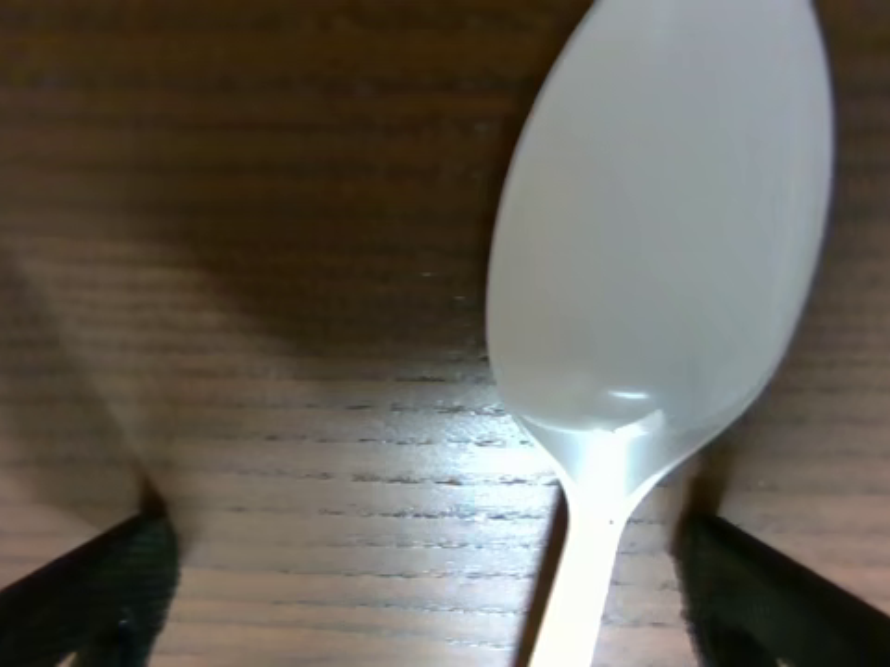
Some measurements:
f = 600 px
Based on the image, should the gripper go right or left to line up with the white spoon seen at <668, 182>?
right
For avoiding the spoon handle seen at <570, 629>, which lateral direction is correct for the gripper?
left
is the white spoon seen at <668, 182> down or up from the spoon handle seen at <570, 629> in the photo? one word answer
up
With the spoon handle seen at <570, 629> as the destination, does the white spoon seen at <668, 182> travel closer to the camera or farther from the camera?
farther
